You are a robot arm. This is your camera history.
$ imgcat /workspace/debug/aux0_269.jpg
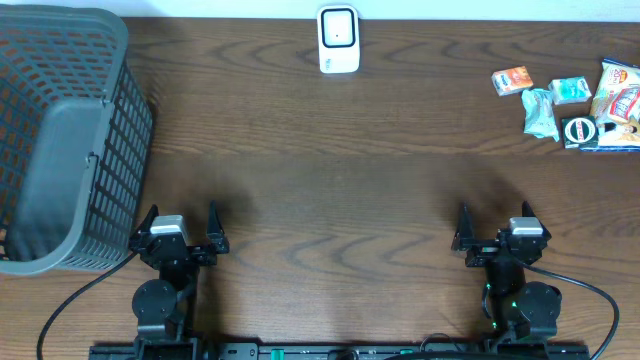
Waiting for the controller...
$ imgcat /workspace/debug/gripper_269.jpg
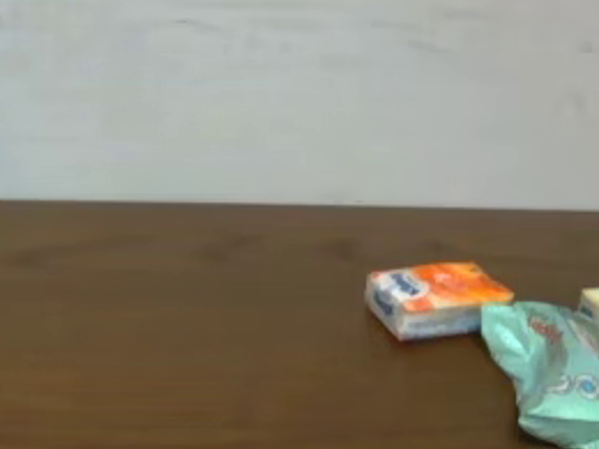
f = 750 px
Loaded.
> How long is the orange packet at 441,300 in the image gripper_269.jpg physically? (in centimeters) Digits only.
8.4
